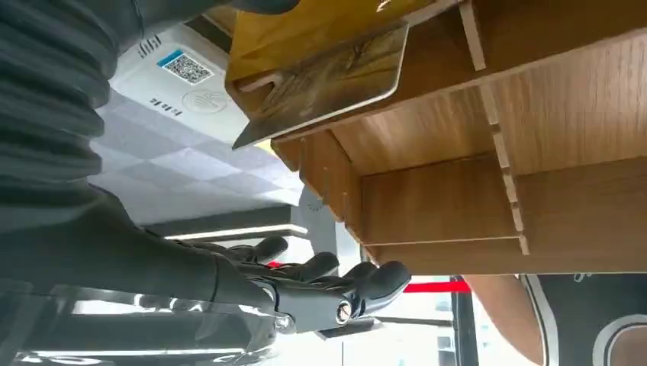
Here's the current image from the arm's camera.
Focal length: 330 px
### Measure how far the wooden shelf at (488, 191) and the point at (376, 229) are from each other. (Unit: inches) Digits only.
2.9

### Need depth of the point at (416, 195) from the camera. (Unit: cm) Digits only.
22.1

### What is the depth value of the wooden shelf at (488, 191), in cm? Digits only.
19.9

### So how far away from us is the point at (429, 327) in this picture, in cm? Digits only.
347.4

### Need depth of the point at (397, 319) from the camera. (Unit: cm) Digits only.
363.3

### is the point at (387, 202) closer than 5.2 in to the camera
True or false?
false

